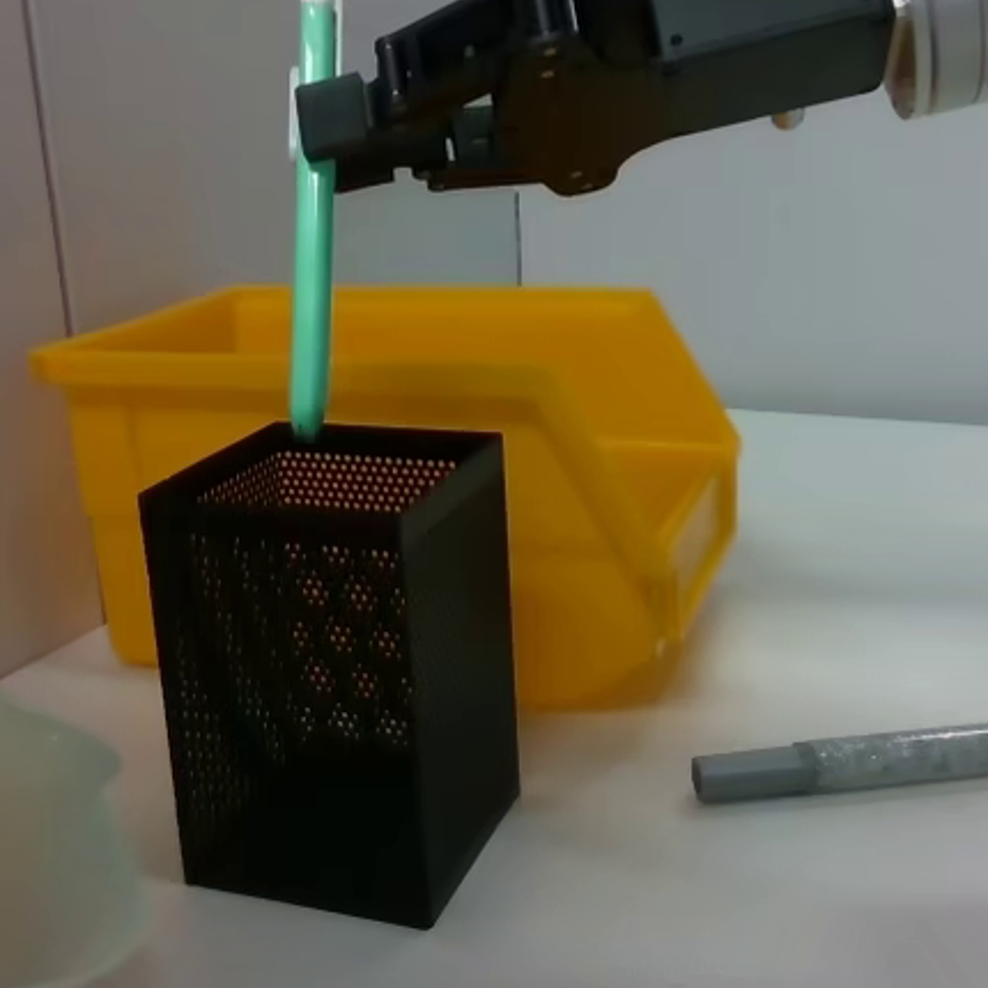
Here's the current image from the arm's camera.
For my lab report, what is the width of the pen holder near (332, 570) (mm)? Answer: 98 mm
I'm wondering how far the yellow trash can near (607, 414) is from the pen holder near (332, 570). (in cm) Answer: 23.9 cm
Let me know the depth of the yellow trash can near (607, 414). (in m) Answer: 0.550 m
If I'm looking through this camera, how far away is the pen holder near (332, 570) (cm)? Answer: 33.3 cm
